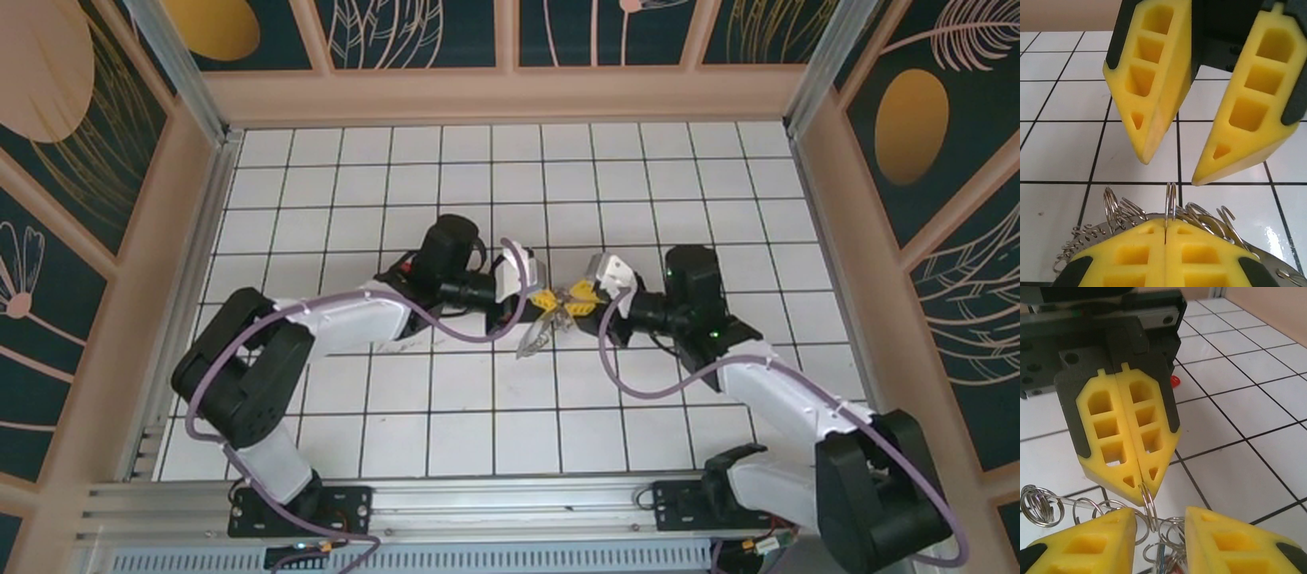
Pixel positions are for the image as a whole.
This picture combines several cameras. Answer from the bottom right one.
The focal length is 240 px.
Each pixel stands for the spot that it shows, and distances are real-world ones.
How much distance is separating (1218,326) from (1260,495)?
449 millimetres

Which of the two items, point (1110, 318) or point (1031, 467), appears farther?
point (1031, 467)

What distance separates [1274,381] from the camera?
432 millimetres

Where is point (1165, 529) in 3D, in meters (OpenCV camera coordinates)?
(0.002, 0.099, 0.235)

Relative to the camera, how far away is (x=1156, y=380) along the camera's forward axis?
116mm

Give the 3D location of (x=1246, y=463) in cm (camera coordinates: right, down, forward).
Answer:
(10.5, 4.2, 30.1)

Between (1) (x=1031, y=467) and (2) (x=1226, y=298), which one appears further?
(2) (x=1226, y=298)

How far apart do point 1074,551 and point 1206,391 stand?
360 millimetres

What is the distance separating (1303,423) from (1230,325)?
0.343m

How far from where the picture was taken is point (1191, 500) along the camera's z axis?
0.261 metres

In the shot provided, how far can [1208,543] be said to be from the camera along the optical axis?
64 mm

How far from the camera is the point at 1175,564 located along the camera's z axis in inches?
8.19

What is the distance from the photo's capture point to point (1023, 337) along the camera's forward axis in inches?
3.93

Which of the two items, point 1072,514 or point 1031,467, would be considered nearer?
point 1072,514

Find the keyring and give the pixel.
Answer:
(1042,503)

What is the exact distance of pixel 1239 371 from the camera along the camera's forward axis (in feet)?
1.475

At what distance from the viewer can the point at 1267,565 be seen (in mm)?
58

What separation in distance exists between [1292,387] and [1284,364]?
0.271ft
